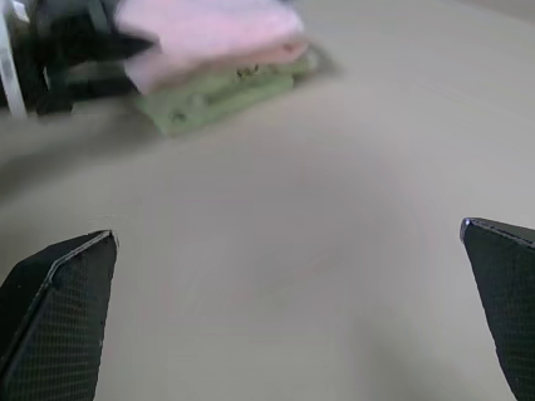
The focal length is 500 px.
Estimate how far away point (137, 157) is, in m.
0.426
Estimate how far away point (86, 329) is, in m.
0.080
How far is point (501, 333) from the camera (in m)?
0.088
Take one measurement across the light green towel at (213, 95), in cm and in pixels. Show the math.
Real size: about 16.8 cm
Endpoints: (151, 118), (317, 59)
Apparent size = sqrt((317 - 151)^2 + (118 - 59)^2) = 176 px
